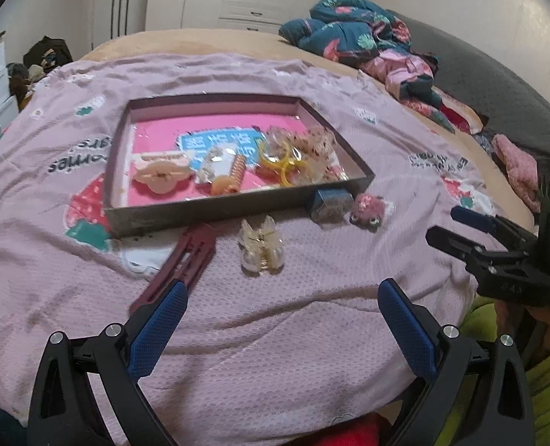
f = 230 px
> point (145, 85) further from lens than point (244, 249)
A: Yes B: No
A: Yes
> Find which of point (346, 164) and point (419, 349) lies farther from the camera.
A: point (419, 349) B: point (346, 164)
B: point (346, 164)
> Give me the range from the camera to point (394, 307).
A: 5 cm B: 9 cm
B: 9 cm
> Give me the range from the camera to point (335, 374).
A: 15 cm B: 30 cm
A: 15 cm
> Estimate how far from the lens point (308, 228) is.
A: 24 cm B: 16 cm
A: 24 cm
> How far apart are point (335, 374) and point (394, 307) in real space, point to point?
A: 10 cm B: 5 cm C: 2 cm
A: 10 cm
